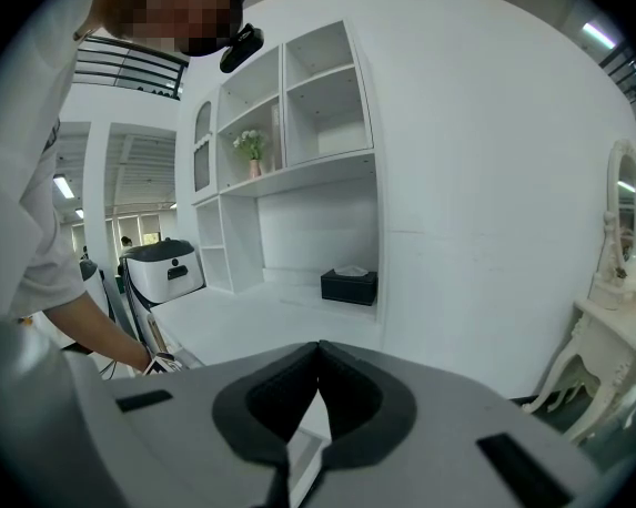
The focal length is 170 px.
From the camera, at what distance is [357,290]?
58.4cm

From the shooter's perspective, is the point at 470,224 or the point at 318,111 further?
the point at 318,111

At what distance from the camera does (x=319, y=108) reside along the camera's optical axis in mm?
571

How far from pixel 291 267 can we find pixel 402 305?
57.6cm

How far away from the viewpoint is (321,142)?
68.0 centimetres

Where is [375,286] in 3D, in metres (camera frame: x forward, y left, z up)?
(0.597, -0.215, -0.121)

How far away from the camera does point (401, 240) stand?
0.618m

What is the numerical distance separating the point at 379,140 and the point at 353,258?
46.9 cm

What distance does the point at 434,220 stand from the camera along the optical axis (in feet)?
1.793

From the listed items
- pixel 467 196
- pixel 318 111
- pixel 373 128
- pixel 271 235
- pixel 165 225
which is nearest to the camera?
pixel 373 128

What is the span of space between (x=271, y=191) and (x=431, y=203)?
0.699m

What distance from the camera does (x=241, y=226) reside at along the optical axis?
821mm

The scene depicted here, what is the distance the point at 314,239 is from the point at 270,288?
340 millimetres

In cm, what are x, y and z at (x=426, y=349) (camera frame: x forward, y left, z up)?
(62.9, -50.8, -44.4)

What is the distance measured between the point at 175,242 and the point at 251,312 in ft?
3.154

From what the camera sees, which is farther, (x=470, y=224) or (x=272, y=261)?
(x=272, y=261)

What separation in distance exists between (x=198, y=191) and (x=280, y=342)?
0.855m

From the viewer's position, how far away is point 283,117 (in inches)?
19.28

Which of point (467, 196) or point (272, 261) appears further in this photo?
point (272, 261)

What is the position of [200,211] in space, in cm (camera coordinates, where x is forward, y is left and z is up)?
(84.4, 67.6, 25.2)

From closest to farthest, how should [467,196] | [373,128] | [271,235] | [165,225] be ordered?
[373,128]
[467,196]
[271,235]
[165,225]

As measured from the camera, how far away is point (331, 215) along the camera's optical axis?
0.736m

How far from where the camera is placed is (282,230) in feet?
2.852
